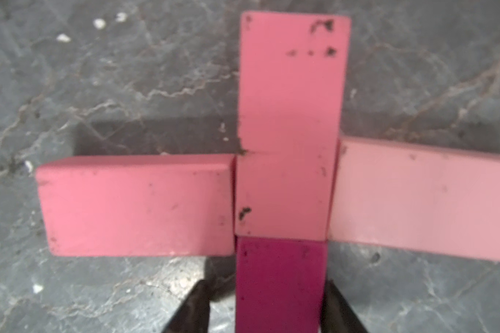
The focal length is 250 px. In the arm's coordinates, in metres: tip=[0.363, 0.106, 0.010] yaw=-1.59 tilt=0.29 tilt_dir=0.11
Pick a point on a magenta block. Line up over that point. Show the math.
Magenta block: at (280, 304)
Going straight down, the gripper lands at: (269, 292)
Gap right in the picture ≈ 0.004 m
Gap up in the picture ≈ 0.008 m (measured parallel to the ground, though from here the point appears below the landing spot)
Picture right, in the arm's axes = (cos(yaw), sin(yaw)) = (cos(-1.59), sin(-1.59)) = (-0.019, -1.000)
Picture up, in the arm's axes = (-sin(yaw), cos(yaw)) = (1.000, -0.019)
Move = gap right * picture right + gap up * picture up = 0.004 * (-0.019, -1.000) + 0.008 * (1.000, -0.019) = (0.008, -0.004) m
Target = tip + move = (0.363, 0.106) + (0.008, -0.004) = (0.371, 0.102) m
Length of the move = sqrt(0.008^2 + (-0.004)^2) = 0.009 m
Lined up before moving (within 0.02 m)? 0.009 < 0.02, so yes
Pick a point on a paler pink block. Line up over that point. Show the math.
Paler pink block: at (436, 198)
Going straight down, the gripper lands at: (269, 292)
Gap right in the picture ≈ 0.049 m
Gap up in the picture ≈ 0.042 m
Picture right, in the arm's axes = (cos(yaw), sin(yaw)) = (cos(-1.59), sin(-1.59)) = (-0.019, -1.000)
Picture up, in the arm's axes = (-sin(yaw), cos(yaw)) = (1.000, -0.019)
Move = gap right * picture right + gap up * picture up = 0.049 * (-0.019, -1.000) + 0.042 * (1.000, -0.019) = (0.041, -0.050) m
Target = tip + move = (0.363, 0.106) + (0.041, -0.050) = (0.404, 0.056) m
Length of the move = sqrt(0.041^2 + (-0.050)^2) = 0.065 m
Lined up before moving (within 0.02 m)? 0.065 >= 0.02, so no
